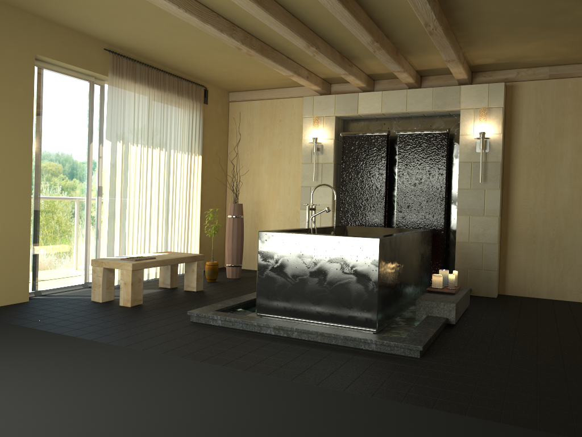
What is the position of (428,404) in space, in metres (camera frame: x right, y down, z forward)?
(0.70, 0.98, 2.54)

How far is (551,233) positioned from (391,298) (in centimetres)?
268

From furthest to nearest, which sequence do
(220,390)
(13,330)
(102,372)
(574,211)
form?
(574,211), (13,330), (102,372), (220,390)

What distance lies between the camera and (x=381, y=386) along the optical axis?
2.79 metres

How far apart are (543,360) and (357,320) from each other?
1.30 m

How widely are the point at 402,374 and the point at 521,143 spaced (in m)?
3.95

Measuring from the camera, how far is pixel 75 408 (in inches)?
92.8

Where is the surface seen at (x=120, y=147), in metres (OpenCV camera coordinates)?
(-1.91, -0.71, 5.64)

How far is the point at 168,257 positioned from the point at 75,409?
2.89m

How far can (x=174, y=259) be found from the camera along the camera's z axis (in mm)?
5137

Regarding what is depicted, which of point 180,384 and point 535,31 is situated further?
point 535,31

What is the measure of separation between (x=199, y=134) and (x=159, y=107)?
86cm

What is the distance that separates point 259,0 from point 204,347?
263 centimetres

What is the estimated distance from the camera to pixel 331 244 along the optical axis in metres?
4.01

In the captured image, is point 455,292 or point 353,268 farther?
point 455,292

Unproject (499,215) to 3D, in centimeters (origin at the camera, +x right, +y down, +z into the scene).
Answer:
(238, 5, 573)

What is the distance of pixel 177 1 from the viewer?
3.98 meters

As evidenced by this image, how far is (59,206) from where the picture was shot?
5202mm

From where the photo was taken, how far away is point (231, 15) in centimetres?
452

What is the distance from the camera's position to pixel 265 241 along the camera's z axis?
14.0 feet

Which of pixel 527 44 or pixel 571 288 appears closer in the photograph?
pixel 527 44

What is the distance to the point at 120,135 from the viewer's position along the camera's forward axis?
5.64 m

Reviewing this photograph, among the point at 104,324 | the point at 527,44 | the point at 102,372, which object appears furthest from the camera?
the point at 527,44
